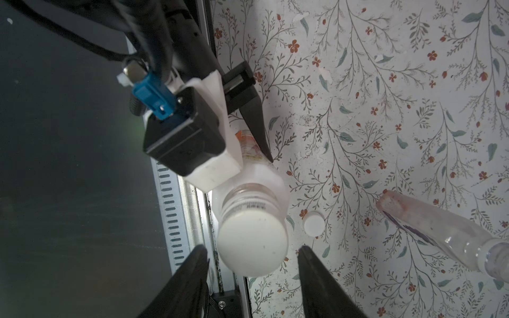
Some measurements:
Input: Would the fingertips go beyond being level with the bottle near 414,217 if the gripper moved 33 centimetres the way it points?
Output: Yep
Input: If the bottle near 414,217 stays put, which way does the white cap near 313,220 go to reach it, right or left?
Output: Right
